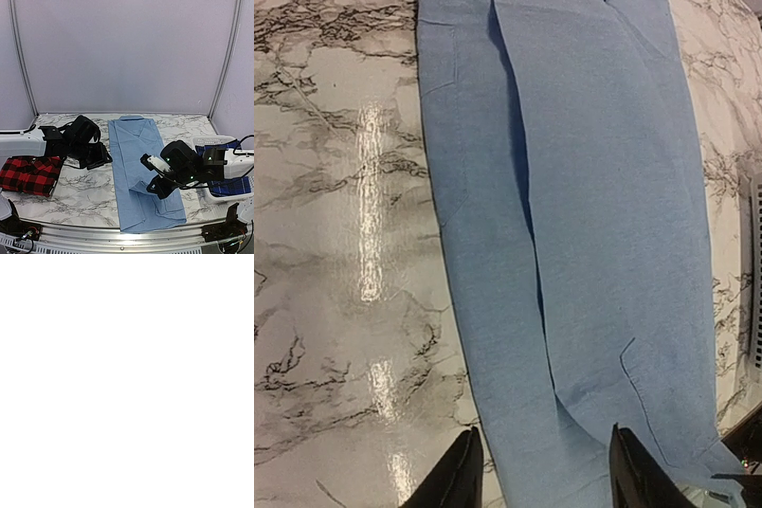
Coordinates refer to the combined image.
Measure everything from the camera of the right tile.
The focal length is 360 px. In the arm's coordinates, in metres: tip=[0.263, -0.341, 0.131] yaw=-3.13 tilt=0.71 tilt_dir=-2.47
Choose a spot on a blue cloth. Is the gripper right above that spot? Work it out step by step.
Blue cloth: pixel (600, 243)
Going straight down, the gripper lands at: (427, 352)
Error right in the image ~ 0.124 m
Error up in the image ~ 0.062 m
Image right, in the arm's axes = (cos(yaw), sin(yaw)) = (cos(-3.13), sin(-3.13)) = (-1.000, -0.012)
Image up, in the arm's axes = (-sin(yaw), cos(yaw)) = (0.012, -1.000)
Move = error right * image right + error up * image up = 0.124 * (-1.000, -0.012) + 0.062 * (0.012, -1.000) = (-0.123, -0.063) m
Goal = tip + move = (0.263, -0.341) + (-0.123, -0.063) = (0.140, -0.404) m
Distance to move = sqrt((-0.123)**2 + (-0.063)**2) = 0.138 m
Lined up (within 0.02 m)? 0.138 >= 0.02, so no
